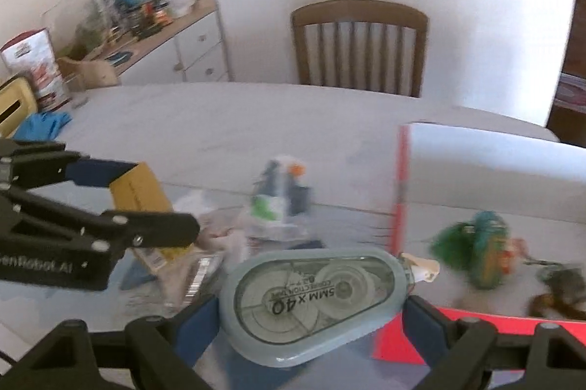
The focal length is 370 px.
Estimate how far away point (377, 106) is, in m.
0.597
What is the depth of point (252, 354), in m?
0.122
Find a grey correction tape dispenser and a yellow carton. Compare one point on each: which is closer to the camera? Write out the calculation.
Grey correction tape dispenser: pixel (315, 306), depth ≈ 13.6 cm
Yellow carton: pixel (140, 188), depth ≈ 19.9 cm
Compare the depths: 13.6 < 19.9
Answer: grey correction tape dispenser
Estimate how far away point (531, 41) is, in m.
1.011
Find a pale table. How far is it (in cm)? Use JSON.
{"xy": [204, 127], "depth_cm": 59.6}
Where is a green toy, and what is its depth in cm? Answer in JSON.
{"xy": [484, 245], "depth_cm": 33.3}
